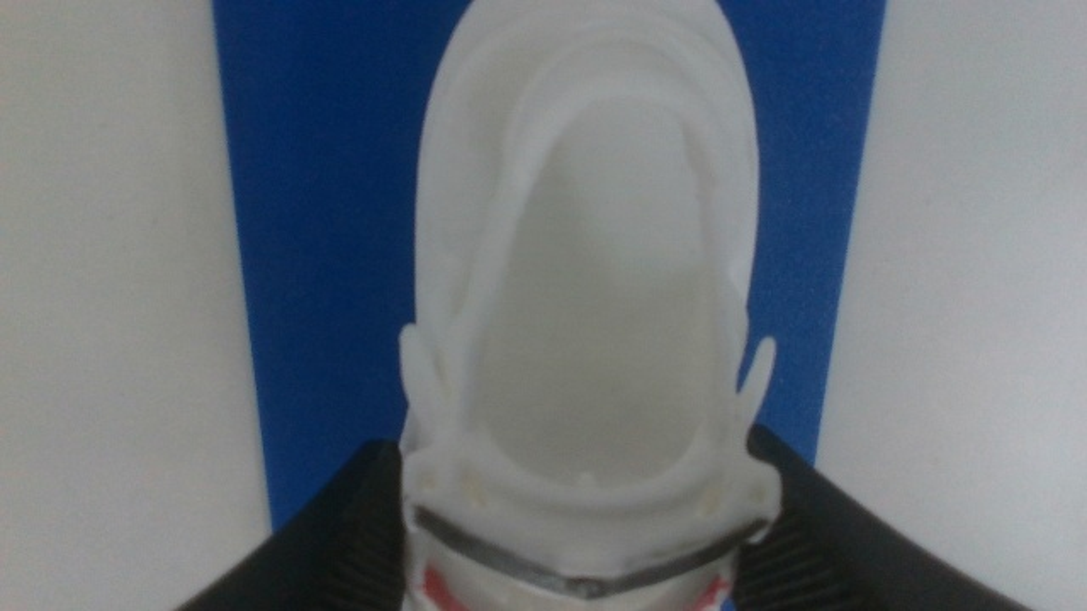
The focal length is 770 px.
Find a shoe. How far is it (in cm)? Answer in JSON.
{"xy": [590, 493], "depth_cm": 12.3}
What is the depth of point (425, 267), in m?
0.14
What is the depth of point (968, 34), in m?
0.13
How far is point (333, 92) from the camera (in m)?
0.13
